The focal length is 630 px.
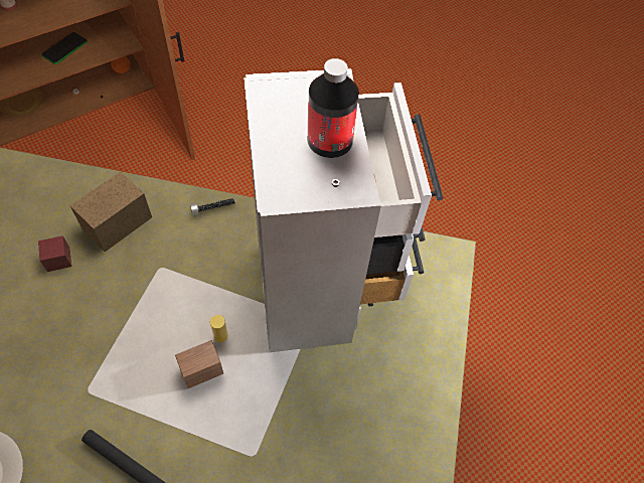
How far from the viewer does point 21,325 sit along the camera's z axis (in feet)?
4.30

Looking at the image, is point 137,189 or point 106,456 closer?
point 106,456

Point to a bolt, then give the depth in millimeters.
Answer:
(209, 206), 1453 millimeters

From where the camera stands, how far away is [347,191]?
89.3 cm

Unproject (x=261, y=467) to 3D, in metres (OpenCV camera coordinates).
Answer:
(-0.113, 0.420, 1.184)

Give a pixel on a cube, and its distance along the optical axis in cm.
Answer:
(54,254), 134.1 cm

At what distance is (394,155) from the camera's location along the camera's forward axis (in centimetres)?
103.6

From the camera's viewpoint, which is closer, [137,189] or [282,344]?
[282,344]

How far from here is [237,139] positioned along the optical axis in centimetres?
245.4

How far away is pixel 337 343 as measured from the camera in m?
1.31

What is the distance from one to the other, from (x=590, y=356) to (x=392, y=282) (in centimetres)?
121.1

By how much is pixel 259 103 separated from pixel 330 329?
18.95 inches

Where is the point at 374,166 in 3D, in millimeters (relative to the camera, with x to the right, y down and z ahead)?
(90, -127, 1070)

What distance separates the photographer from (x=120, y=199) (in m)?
1.36

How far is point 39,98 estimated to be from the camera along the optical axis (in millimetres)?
2488

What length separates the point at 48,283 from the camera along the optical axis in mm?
1361

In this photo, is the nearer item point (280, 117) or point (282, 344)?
point (280, 117)

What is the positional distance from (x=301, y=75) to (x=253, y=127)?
0.424 feet

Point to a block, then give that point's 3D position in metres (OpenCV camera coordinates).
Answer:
(199, 364), at (-0.231, 0.234, 1.212)

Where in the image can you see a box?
(112, 211)

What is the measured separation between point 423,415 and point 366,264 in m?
0.40
